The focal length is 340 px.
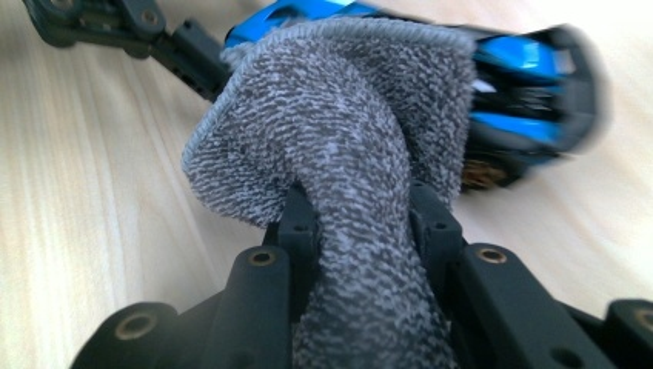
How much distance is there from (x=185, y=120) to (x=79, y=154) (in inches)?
1.95

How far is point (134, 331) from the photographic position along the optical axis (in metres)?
0.054

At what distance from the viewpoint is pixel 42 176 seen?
148 millimetres

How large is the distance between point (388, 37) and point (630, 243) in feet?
0.418

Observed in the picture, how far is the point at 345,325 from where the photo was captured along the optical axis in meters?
0.067

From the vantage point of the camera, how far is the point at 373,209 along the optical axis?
2.99 inches

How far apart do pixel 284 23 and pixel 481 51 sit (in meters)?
0.087

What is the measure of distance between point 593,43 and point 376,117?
162 mm

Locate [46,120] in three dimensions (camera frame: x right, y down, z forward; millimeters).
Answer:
(-134, -31, 160)

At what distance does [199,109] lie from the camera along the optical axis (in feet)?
0.525

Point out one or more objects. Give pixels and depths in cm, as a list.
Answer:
- car [522, 76]: 12.7 cm
- cloth [347, 154]: 8.1 cm

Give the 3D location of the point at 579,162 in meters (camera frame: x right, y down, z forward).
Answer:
(0.111, -0.010, 0.145)

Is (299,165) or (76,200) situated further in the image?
(76,200)

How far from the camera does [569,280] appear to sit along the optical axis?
0.125 metres

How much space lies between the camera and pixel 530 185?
0.461 feet

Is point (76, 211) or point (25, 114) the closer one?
point (76, 211)

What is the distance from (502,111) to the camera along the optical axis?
12.6 centimetres
